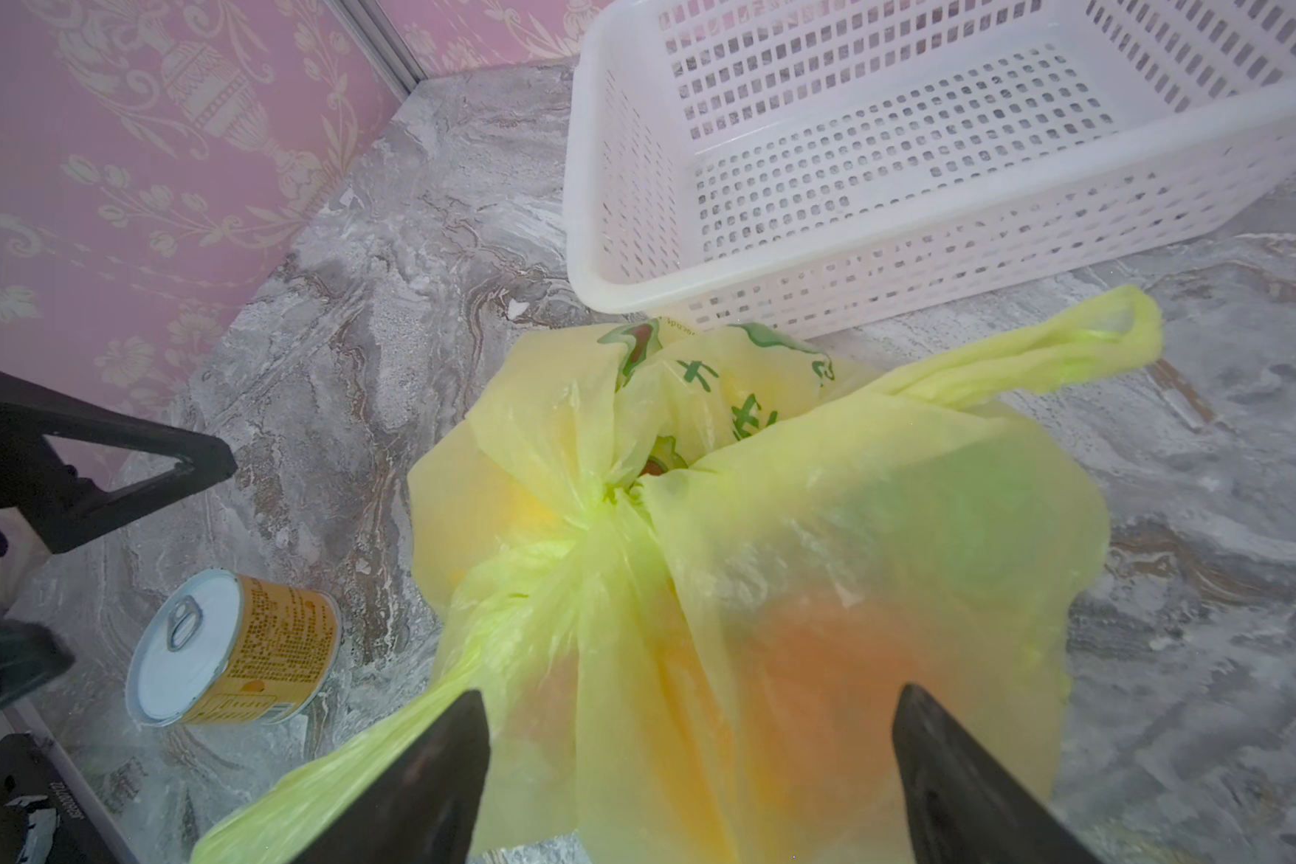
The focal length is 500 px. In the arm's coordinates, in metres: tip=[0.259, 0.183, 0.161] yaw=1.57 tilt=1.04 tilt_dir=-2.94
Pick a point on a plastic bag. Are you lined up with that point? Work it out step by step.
Plastic bag: at (733, 533)
Going straight down, the gripper lands at: (788, 732)
Error right in the picture ≈ 0.009 m (as if seen from straight overhead; perspective puts the point's pixel left of the landing spot)
Error up in the picture ≈ 0.040 m
Picture right, in the arm's axes = (cos(yaw), sin(yaw)) = (cos(1.57), sin(1.57)) = (0.001, 1.000)
Picture up, in the arm's axes = (-sin(yaw), cos(yaw)) = (-1.000, 0.001)
Move = error right × picture right + error up × picture up = 0.009 × (0.001, 1.000) + 0.040 × (-1.000, 0.001) = (-0.040, 0.009) m
Target = tip + move = (0.259, 0.183) + (-0.040, 0.009) = (0.219, 0.192) m
Length of the move = √((-0.040)² + 0.009²) = 0.041 m
Lined up (within 0.02 m)? 0.041 ≥ 0.02, so no
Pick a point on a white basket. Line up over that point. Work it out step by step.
White basket: at (832, 164)
Going straight down, the gripper lands at: (788, 732)
Error right in the picture ≈ 0.069 m
Error up in the picture ≈ 0.327 m
Picture right, in the arm's axes = (cos(yaw), sin(yaw)) = (cos(1.57), sin(1.57)) = (0.001, 1.000)
Picture up, in the arm's axes = (-sin(yaw), cos(yaw)) = (-1.000, 0.001)
Move = error right × picture right + error up × picture up = 0.069 × (0.001, 1.000) + 0.327 × (-1.000, 0.001) = (-0.327, 0.069) m
Target = tip + move = (0.259, 0.183) + (-0.327, 0.069) = (-0.068, 0.252) m
Length of the move = √((-0.327)² + 0.069²) = 0.334 m
Lined up before moving (within 0.02 m)? 0.334 ≥ 0.02, so no
